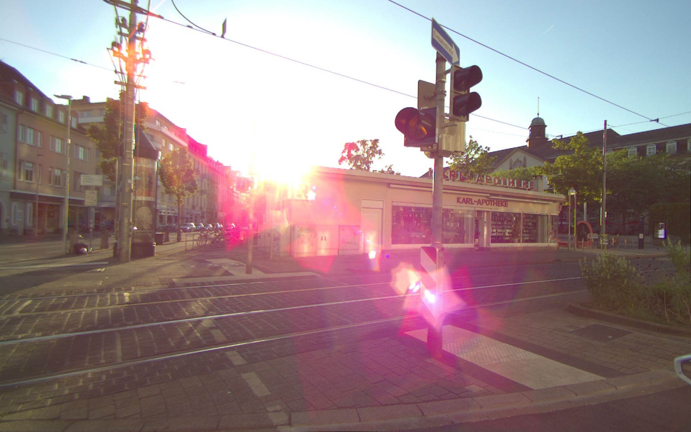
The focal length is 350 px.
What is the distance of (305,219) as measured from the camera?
647 inches

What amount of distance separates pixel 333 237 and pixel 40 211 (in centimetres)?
3866

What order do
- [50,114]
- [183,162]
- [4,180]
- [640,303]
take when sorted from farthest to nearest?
[50,114] > [4,180] > [183,162] > [640,303]

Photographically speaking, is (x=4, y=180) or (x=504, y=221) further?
(x=504, y=221)

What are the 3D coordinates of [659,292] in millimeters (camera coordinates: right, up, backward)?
(5664, -1294, -6449)

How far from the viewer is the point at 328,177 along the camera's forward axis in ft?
56.0

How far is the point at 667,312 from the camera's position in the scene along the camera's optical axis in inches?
236

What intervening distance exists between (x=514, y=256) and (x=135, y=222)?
18.1 metres

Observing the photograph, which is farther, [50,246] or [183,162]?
[183,162]

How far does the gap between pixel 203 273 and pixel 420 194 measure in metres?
13.4

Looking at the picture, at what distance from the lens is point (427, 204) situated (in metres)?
20.4

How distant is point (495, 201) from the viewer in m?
23.5

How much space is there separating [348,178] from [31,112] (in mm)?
34545

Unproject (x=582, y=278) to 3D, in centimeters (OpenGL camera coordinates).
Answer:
(411, -100, -621)

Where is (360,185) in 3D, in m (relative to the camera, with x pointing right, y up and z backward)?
(0.61, 1.61, -17.96)

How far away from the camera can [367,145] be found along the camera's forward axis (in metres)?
36.4

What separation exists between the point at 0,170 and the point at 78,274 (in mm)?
32036

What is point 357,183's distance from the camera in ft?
58.8

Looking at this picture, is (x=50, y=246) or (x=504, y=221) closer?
(x=50, y=246)

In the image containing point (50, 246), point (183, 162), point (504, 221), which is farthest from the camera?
point (504, 221)

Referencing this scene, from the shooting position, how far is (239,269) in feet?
34.7

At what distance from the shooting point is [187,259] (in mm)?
12964

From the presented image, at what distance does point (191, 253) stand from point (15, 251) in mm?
8579
